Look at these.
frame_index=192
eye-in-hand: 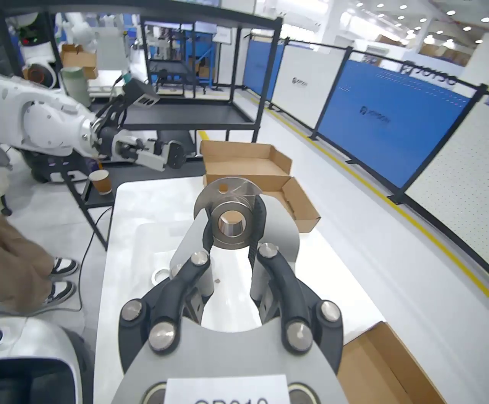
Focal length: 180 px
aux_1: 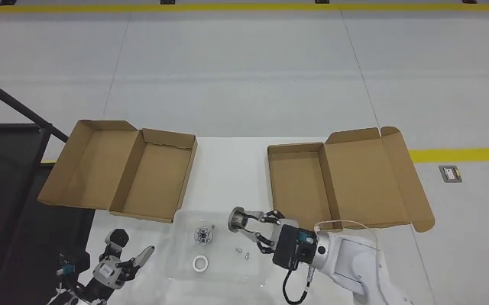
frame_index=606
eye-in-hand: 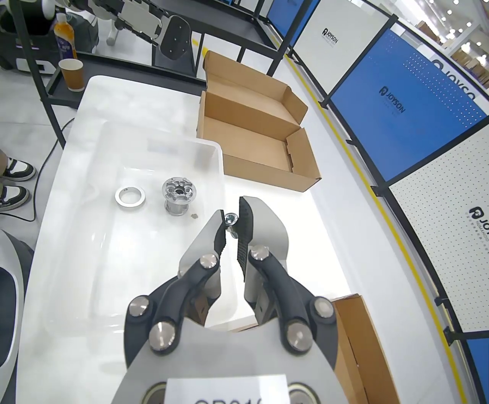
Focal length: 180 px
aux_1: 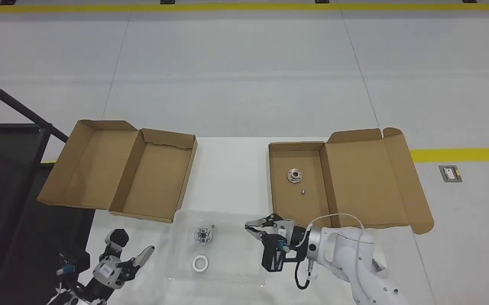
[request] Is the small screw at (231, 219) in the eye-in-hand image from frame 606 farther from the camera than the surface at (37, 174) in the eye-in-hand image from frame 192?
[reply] no
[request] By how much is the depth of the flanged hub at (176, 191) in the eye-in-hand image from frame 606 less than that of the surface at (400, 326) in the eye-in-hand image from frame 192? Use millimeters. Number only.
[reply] 597
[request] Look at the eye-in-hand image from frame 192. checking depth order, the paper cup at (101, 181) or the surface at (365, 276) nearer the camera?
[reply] paper cup at (101, 181)
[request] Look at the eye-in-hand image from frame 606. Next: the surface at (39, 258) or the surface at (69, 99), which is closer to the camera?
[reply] surface at (39, 258)
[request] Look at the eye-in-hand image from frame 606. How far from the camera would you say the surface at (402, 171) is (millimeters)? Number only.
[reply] 1685
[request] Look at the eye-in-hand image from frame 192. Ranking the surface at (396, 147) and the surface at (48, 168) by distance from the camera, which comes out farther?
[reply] surface at (396, 147)
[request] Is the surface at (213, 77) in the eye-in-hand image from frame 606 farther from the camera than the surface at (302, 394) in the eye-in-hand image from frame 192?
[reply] yes
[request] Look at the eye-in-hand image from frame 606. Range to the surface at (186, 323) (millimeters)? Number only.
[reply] 62
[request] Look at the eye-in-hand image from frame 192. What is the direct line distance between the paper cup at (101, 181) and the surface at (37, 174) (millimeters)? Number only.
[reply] 1000
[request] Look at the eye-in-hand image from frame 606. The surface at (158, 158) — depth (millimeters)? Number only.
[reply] 370
